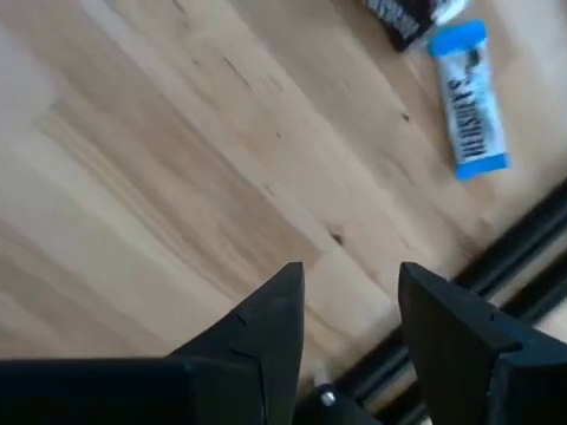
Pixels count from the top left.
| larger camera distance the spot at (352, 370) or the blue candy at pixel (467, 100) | spot at (352, 370) |
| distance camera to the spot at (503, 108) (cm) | 24.3 |
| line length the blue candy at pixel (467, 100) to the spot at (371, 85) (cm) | 6.0 |
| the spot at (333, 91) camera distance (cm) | 22.5 |
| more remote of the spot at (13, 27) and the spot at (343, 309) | spot at (343, 309) |
